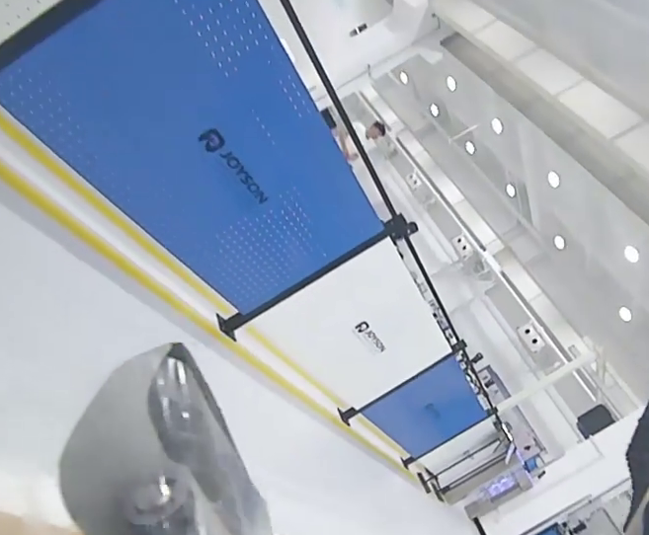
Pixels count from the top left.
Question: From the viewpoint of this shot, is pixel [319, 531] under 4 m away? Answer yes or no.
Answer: yes

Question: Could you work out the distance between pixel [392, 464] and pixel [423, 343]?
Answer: roughly 1.48 m

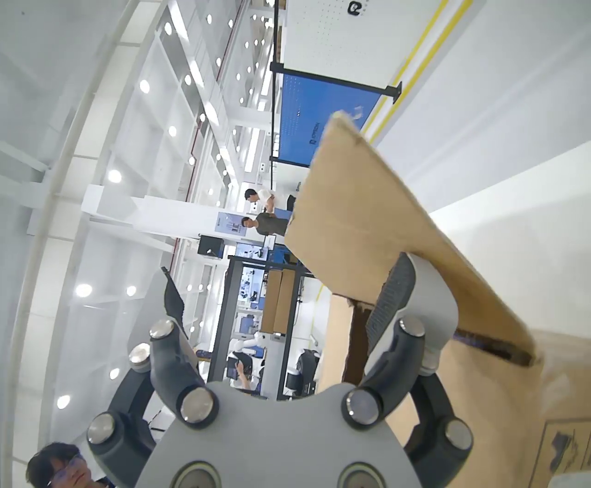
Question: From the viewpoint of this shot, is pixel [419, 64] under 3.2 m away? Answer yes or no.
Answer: yes

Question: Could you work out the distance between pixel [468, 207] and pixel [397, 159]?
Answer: roughly 1.88 m

